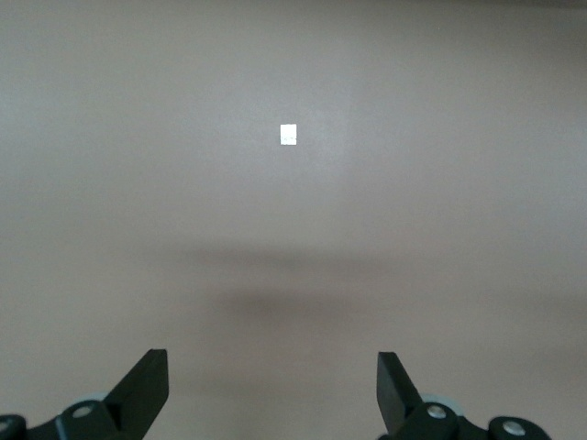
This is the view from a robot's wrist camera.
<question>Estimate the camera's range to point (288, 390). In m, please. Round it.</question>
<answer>0.59</answer>
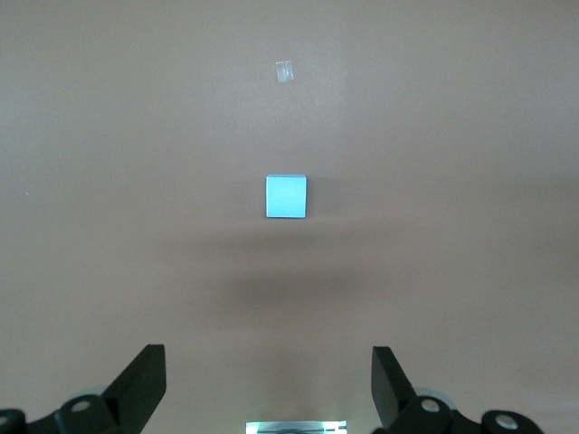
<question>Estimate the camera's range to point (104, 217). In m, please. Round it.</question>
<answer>0.60</answer>
